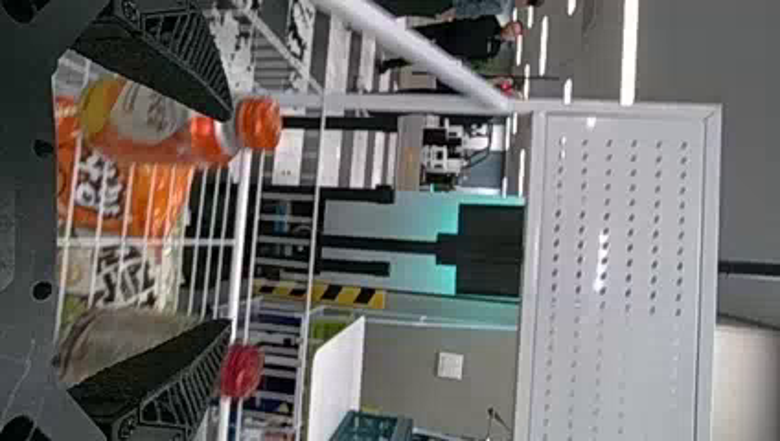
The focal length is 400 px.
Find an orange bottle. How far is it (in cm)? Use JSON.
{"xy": [170, 125], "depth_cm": 26.0}
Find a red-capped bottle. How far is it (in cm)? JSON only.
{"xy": [240, 372], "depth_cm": 26.6}
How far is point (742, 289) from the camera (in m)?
2.017
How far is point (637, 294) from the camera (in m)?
0.415
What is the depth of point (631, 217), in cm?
42.3
